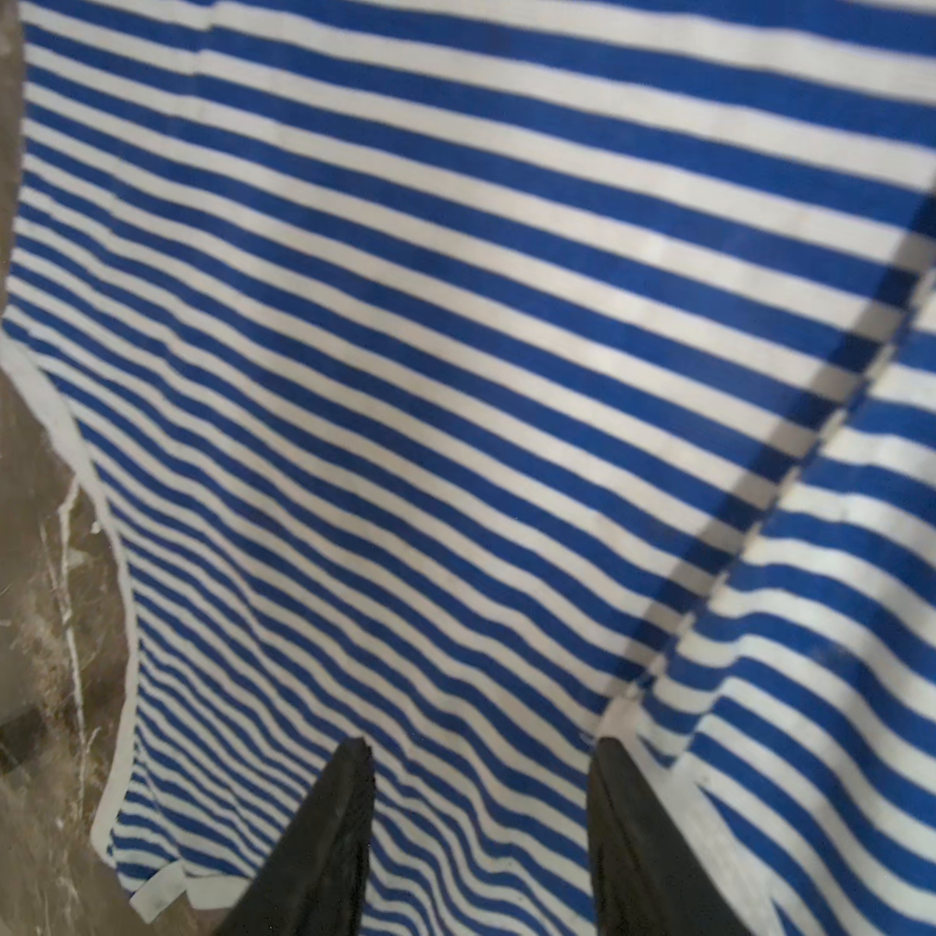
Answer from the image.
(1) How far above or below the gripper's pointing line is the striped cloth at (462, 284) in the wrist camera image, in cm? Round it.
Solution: Up: 7 cm
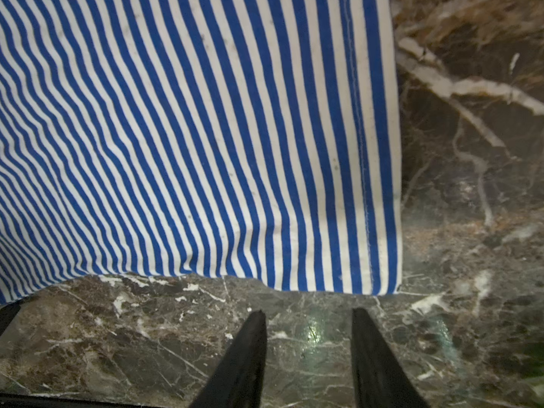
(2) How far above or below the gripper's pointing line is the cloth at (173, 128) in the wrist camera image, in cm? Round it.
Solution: Up: 5 cm
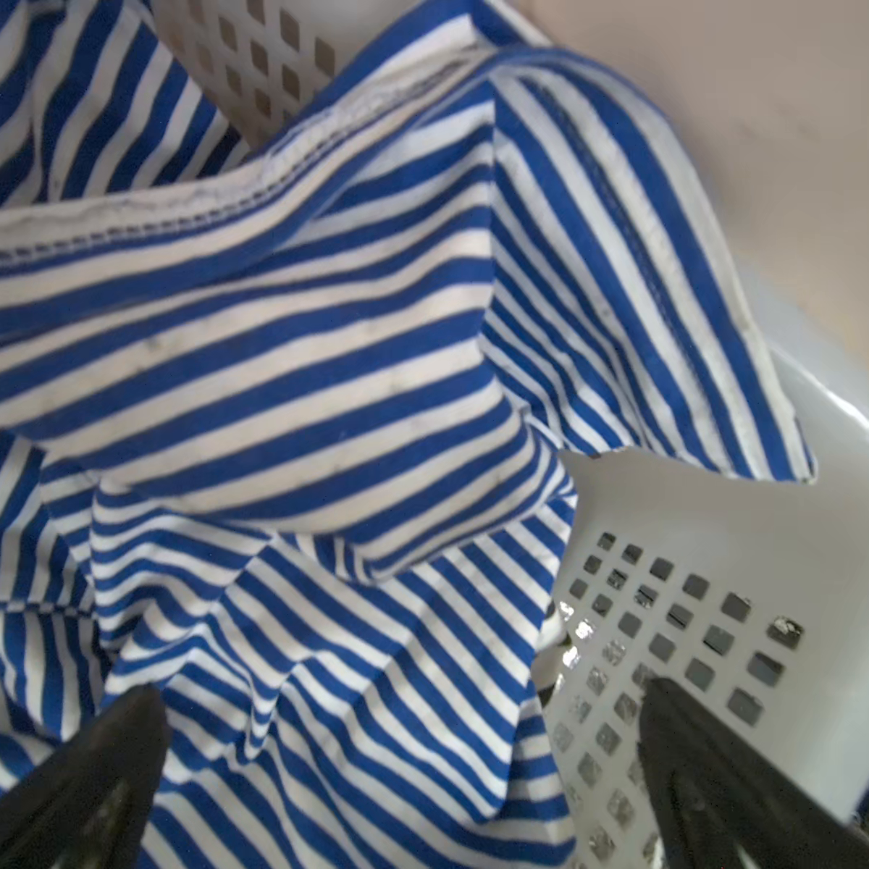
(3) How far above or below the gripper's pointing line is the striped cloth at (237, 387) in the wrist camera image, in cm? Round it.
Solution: Up: 6 cm
